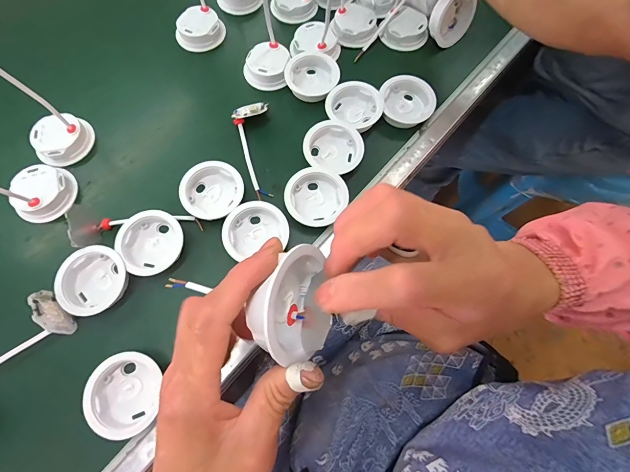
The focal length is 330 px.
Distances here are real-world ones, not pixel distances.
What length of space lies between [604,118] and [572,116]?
42mm

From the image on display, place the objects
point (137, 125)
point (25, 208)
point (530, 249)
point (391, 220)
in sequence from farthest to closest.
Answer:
point (137, 125) → point (25, 208) → point (530, 249) → point (391, 220)

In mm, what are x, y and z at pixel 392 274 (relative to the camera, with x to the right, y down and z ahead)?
(35, 17, 156)

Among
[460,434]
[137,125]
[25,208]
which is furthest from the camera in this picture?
[137,125]

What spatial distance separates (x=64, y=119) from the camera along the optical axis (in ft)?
1.289

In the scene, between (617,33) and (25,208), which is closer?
(617,33)

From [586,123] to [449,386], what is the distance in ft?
1.709

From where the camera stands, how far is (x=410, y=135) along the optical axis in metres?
0.450

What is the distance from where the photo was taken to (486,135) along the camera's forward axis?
681 millimetres

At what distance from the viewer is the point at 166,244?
0.379 meters

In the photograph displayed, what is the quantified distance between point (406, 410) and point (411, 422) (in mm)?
12

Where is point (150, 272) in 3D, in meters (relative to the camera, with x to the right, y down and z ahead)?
(-0.184, 0.039, 0.362)

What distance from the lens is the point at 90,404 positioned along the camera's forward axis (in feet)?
1.015

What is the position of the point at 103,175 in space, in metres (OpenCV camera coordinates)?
(-0.272, -0.078, 0.408)

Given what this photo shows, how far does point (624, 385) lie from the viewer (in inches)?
9.86

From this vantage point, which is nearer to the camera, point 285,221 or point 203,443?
point 203,443

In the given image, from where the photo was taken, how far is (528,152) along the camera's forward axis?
65.3 centimetres

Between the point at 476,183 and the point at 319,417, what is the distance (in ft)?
2.795

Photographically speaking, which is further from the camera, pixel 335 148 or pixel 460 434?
pixel 335 148

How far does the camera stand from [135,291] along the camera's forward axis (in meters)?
0.371

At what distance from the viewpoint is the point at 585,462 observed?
21.6 centimetres

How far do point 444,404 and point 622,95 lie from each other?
1.869 ft

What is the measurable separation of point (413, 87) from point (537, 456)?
1.326 ft
